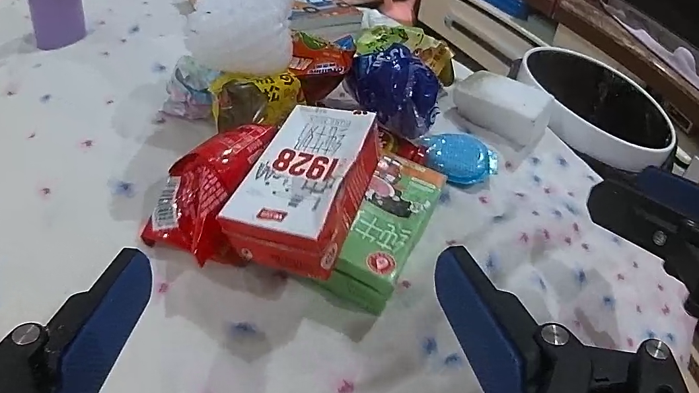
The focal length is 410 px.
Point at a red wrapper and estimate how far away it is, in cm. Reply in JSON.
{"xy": [204, 196], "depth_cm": 18.6}
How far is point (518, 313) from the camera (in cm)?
7.6
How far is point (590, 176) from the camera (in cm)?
27.3
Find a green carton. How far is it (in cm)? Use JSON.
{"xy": [384, 228], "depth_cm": 19.7}
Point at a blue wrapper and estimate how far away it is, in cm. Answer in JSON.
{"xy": [398, 91], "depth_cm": 24.3}
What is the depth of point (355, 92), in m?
0.284
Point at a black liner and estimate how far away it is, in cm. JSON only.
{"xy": [599, 109], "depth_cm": 40.9}
